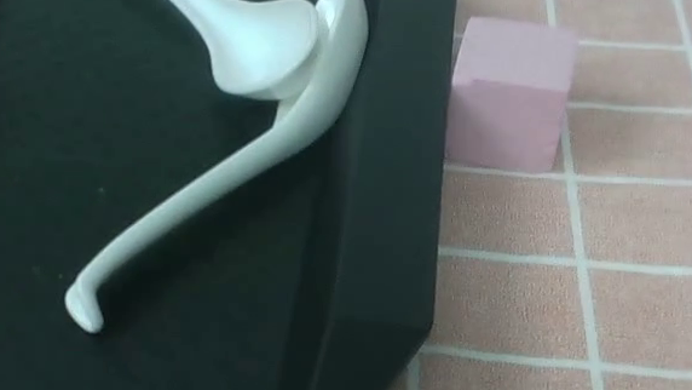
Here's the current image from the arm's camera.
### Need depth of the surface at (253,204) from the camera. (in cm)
36.4 cm

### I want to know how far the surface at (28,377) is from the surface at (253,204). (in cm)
9.8 cm

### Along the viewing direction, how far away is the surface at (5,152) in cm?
37.8 cm

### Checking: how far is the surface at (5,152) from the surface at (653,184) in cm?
22.4 cm

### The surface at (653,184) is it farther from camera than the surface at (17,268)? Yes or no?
Yes

